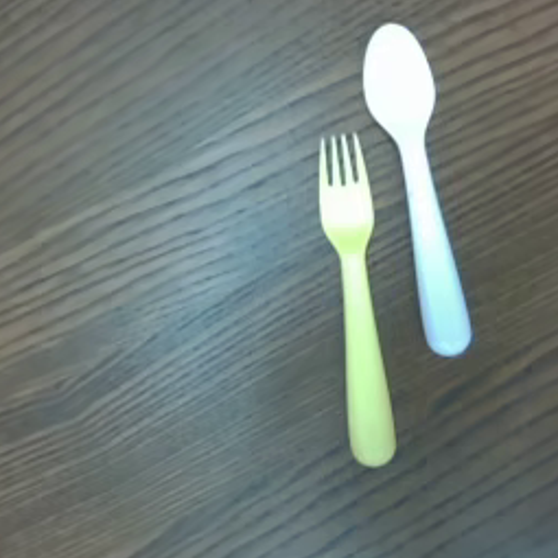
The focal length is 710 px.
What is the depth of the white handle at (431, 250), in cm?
34.4
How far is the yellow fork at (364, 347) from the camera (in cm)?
35.0
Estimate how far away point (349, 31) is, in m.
0.351
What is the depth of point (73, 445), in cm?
36.6
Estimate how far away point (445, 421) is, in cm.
34.9
